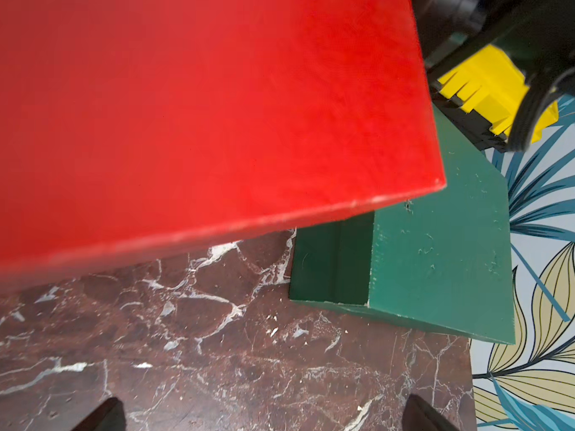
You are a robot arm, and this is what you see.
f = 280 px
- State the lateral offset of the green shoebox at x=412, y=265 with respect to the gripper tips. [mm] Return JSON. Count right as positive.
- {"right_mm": 154}
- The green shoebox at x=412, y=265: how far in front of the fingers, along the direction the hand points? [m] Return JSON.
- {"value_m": 0.188}
